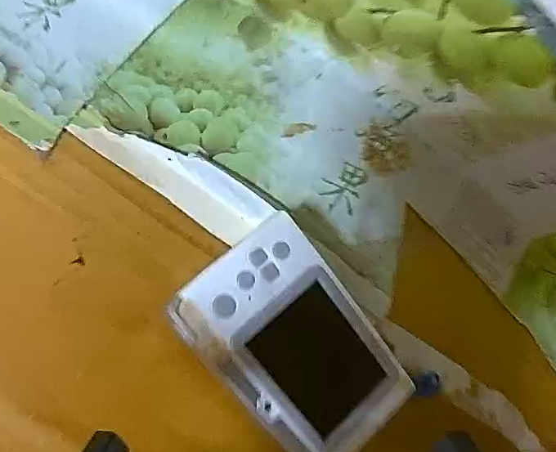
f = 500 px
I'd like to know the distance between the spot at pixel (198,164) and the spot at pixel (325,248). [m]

around 0.063 metres

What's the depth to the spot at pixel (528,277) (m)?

around 0.255 metres

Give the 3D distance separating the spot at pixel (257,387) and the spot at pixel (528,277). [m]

around 0.173 metres

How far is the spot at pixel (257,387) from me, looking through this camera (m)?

around 0.170 metres

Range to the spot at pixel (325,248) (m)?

around 0.211 metres

